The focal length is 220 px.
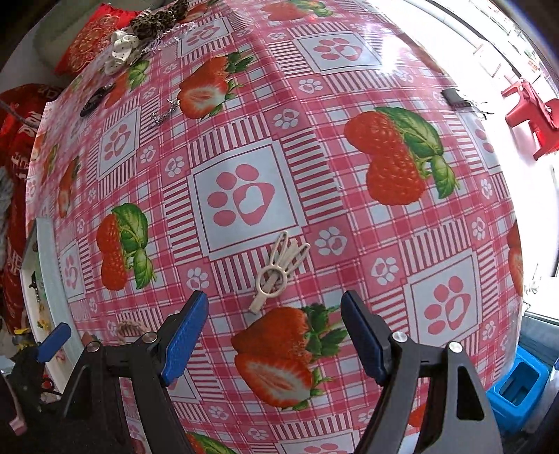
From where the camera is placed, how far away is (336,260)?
0.438ft

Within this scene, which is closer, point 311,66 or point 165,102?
point 311,66

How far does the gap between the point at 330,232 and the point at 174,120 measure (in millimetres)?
170

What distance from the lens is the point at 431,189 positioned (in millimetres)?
124

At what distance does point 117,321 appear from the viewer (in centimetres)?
16.4

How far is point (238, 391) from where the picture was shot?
0.139 metres

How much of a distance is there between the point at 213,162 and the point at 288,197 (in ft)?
0.210

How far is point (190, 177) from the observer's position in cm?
15.5

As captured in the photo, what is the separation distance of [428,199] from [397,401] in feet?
0.445

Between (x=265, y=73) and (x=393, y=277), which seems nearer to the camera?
(x=393, y=277)

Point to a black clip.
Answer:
(454, 95)

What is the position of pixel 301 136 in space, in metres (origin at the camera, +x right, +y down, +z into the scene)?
(0.020, -0.073, 0.141)

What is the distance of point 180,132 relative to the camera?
16.1 centimetres

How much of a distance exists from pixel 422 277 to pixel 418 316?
0.095 feet

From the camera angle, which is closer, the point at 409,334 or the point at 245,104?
the point at 409,334

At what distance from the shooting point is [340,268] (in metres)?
0.133

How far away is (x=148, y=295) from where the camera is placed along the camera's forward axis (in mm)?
157

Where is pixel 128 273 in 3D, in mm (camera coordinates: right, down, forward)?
(-133, 32, 162)

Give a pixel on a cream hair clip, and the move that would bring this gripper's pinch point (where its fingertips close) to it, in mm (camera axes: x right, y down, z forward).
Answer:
(279, 272), offset (3, -15, 6)
